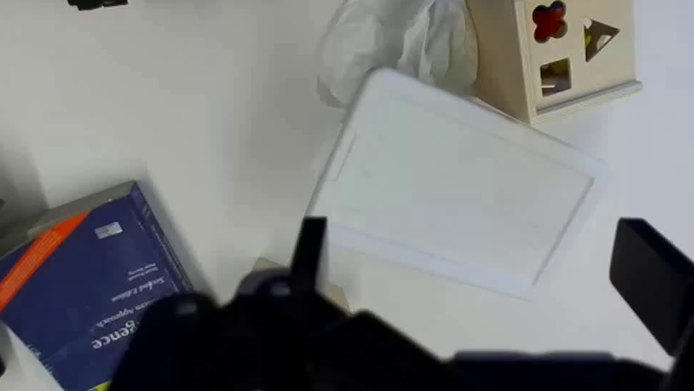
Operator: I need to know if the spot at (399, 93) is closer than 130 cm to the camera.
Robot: yes
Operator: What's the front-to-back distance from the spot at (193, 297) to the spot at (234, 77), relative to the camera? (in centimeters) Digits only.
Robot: 51.1
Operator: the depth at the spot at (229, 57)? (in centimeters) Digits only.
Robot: 61.0
